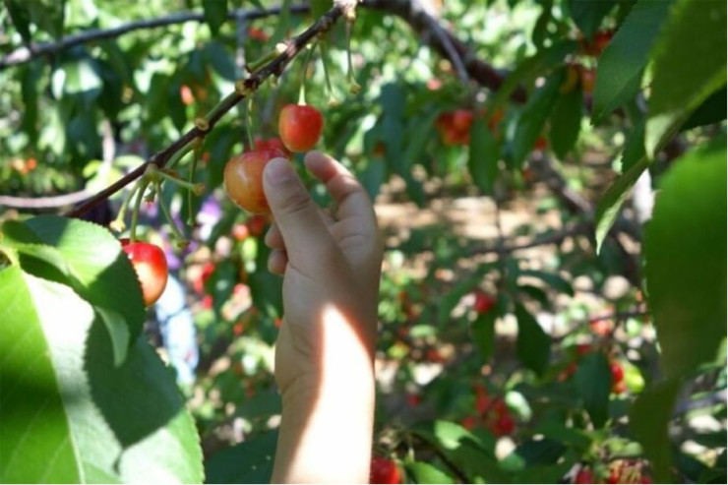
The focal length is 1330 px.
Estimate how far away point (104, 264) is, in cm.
38.6
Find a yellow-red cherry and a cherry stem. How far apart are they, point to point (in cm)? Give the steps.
Yellow-red cherry: pixel (249, 179), depth ≈ 50.0 cm
Cherry stem: pixel (192, 178), depth ≈ 47.5 cm
Offset in the image plane ≈ 1.8 cm
Depth offset = 50.0 − 47.5 = 2.5 cm
Straight-line distance = √(offset in the image plane² + depth offset²) = √(1.8² + 2.5²) = 3.1 cm
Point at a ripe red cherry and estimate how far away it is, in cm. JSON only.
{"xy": [148, 268], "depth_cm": 44.1}
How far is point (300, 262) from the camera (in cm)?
49.3
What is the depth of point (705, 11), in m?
0.307
